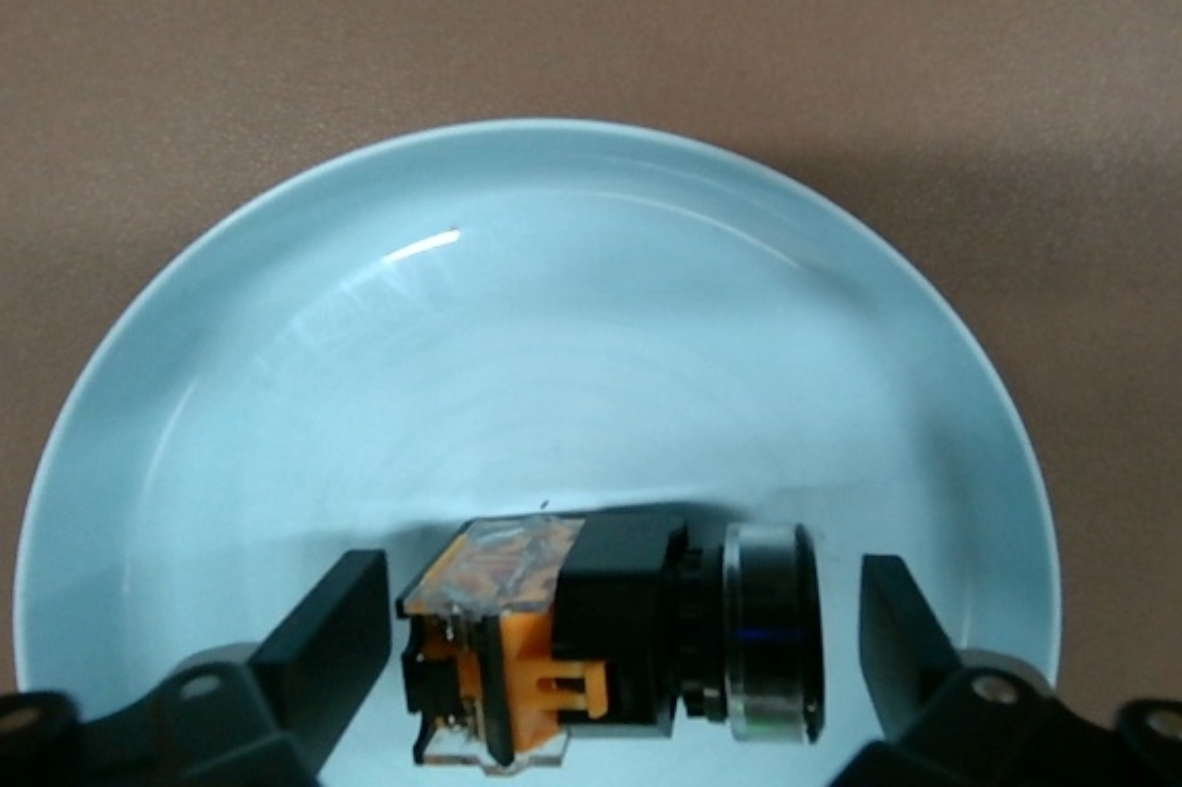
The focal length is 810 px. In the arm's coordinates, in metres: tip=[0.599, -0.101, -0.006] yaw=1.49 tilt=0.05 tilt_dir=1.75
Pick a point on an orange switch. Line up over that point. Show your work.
Orange switch: at (606, 644)
Spot straight below the gripper: (624, 600)
Error right in the picture: about -0.003 m
Error up in the picture: about 0.010 m (measured in the arm's xy plane; from this camera angle, the point appears below the landing spot)
Picture right, in the arm's axes = (cos(yaw), sin(yaw)) = (cos(1.49), sin(1.49)) = (0.081, 0.997)
Picture up, in the arm's axes = (-sin(yaw), cos(yaw)) = (-0.997, 0.081)
Move = error right * picture right + error up * picture up = -0.003 * (0.081, 0.997) + 0.010 * (-0.997, 0.081) = (-0.010, -0.002) m
Goal = tip + move = (0.599, -0.101) + (-0.010, -0.002) = (0.589, -0.103) m
Distance to move = sqrt((-0.010)^2 + (-0.002)^2) = 0.010 m
Lined up before moving (within 0.02 m)? 0.010 < 0.02, so yes
